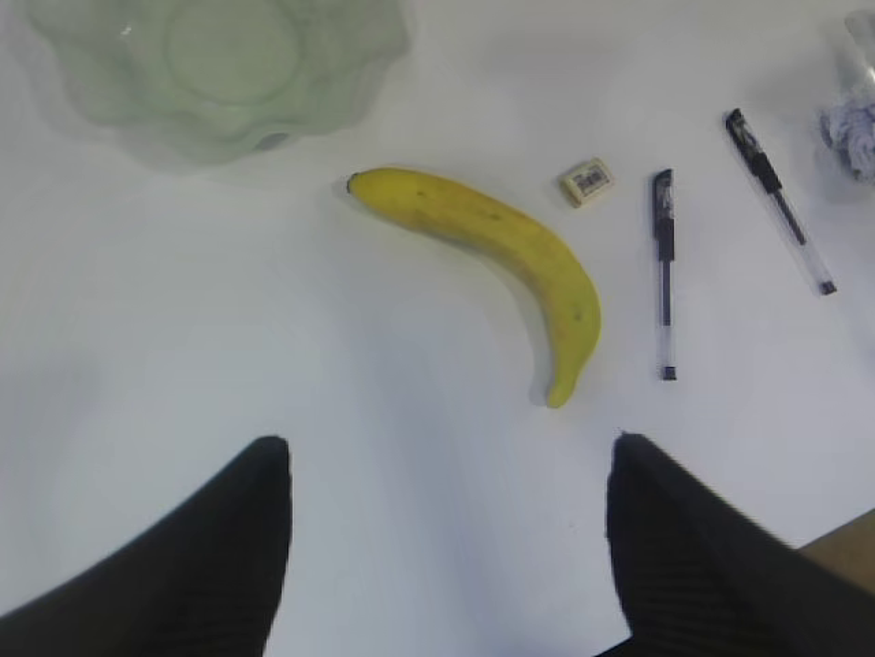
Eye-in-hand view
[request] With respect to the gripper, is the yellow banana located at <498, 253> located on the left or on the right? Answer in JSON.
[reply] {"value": "right"}
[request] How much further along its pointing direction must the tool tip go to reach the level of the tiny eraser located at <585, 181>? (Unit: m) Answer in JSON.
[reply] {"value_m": 0.359}
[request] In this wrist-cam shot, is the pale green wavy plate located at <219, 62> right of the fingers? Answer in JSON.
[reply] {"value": false}
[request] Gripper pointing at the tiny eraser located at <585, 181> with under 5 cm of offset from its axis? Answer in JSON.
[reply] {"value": false}
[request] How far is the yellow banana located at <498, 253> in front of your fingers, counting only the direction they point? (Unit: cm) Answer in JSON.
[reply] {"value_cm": 30.8}
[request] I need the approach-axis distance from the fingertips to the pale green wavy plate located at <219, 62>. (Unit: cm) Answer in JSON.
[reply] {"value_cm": 38.3}
